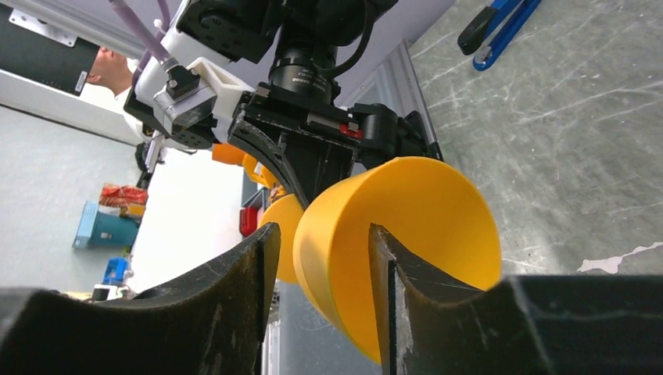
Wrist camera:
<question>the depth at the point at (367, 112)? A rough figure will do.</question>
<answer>48 cm or so.</answer>
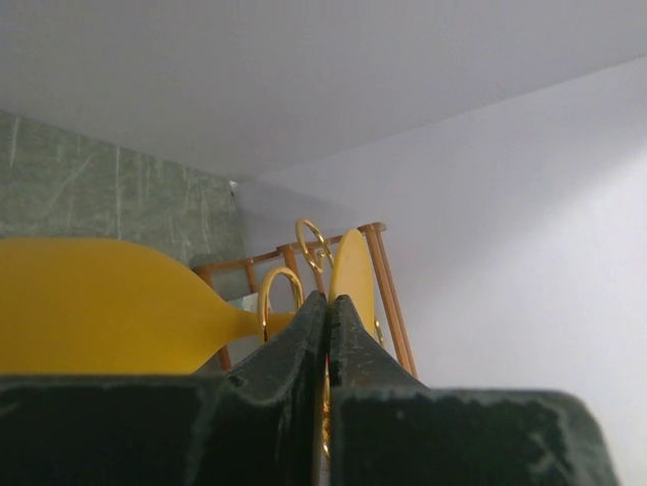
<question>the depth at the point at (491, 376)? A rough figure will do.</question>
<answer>85 cm or so.</answer>
